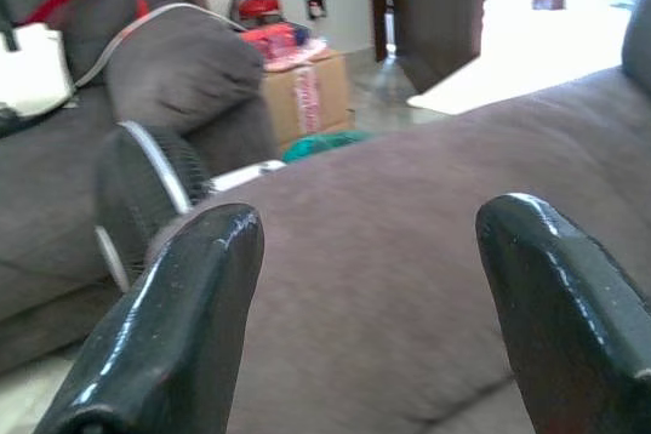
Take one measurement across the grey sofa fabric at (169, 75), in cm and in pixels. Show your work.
Real size ≈ 25.5 cm
Endpoints: (114, 105), (240, 39)
Size in the image = √((240 − 114)² + (105 − 39)²) = 142 px
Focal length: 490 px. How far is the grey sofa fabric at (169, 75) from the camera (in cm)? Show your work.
Depth = focal length × real size ÷ size in the image = 490 × 25.5 ÷ 142 = 88.0 cm
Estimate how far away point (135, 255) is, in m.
0.654
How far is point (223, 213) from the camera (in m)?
0.091
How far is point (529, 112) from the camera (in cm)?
54.5
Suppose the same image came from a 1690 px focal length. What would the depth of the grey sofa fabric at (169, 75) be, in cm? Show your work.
Depth = focal length × real size ÷ size in the image = 1690 × 25.5 ÷ 142 = 303.5 cm
